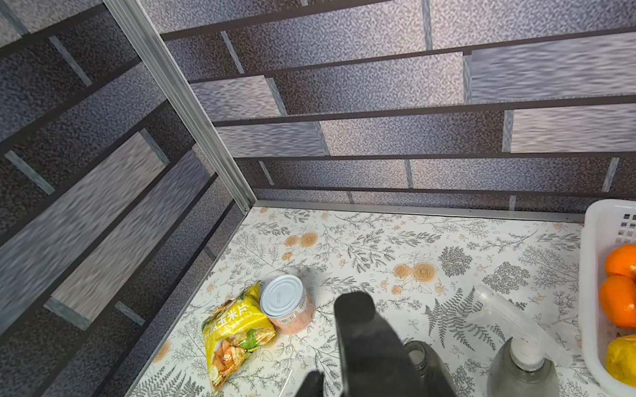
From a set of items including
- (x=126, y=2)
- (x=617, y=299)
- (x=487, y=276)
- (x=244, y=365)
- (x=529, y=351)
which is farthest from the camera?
(x=126, y=2)

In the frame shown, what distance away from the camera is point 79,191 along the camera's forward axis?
0.586 metres

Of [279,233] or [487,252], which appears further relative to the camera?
[279,233]

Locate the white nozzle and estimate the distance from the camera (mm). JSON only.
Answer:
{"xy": [521, 331], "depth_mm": 266}

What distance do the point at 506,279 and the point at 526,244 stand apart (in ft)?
0.265

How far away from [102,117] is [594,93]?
2.594ft

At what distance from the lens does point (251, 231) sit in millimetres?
788

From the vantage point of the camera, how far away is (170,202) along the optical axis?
0.728 meters

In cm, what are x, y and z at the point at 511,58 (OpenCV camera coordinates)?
(28.8, -19.5, 44.3)

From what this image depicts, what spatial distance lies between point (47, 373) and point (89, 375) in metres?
0.064

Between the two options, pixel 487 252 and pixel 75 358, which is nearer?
pixel 487 252

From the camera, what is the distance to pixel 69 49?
22.48 inches

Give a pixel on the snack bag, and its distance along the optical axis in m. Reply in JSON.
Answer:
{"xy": [238, 343], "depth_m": 0.544}

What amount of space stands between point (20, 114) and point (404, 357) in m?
0.631

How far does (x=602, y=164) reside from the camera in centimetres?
48.0

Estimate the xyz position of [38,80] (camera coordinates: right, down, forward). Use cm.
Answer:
(-39.4, -15.7, 53.9)

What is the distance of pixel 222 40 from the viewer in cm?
61.9

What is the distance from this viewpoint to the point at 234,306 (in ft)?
1.910

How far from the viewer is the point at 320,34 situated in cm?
53.8
